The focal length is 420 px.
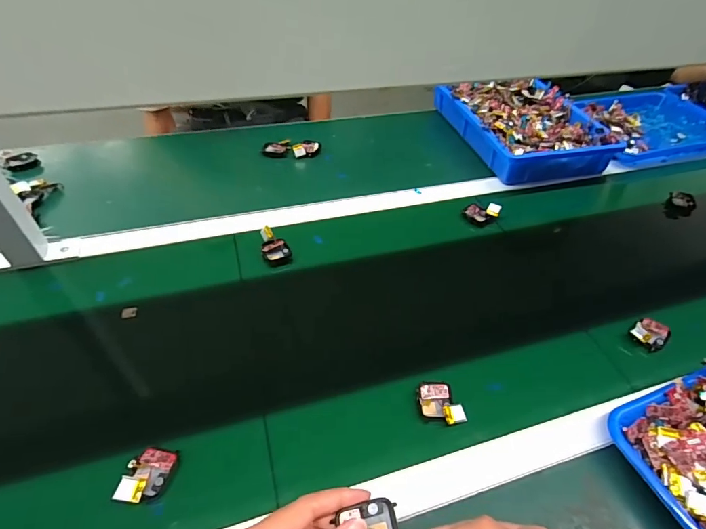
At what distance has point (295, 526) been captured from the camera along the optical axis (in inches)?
10.40

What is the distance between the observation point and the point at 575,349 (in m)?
0.525

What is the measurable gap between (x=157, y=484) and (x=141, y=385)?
381 mm

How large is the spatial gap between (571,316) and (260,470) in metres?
1.788

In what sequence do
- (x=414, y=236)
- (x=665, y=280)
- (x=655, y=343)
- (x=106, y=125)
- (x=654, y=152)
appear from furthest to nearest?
1. (x=665, y=280)
2. (x=106, y=125)
3. (x=654, y=152)
4. (x=414, y=236)
5. (x=655, y=343)

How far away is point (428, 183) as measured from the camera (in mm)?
761

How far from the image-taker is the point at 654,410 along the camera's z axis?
1.326ft

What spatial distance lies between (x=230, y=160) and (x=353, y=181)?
0.774 feet

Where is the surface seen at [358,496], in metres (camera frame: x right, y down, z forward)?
(0.005, 0.168, 0.294)

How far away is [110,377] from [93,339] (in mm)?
67

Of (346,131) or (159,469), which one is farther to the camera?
(346,131)

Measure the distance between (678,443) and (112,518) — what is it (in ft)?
1.710

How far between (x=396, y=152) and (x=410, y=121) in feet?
0.463

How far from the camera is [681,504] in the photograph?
34.7cm

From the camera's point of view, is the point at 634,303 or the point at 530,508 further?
the point at 634,303

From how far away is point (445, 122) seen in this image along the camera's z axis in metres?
0.936

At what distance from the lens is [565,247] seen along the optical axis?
189.0cm

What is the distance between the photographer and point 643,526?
35.3 cm

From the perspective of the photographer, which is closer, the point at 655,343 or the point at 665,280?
the point at 655,343

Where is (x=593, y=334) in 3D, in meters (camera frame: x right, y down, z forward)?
(0.317, 0.092, 0.525)

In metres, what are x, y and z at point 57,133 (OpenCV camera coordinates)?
(-0.876, -0.387, 1.349)

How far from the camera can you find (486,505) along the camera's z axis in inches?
14.40

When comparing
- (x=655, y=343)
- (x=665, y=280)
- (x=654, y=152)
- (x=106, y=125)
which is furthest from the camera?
(x=665, y=280)
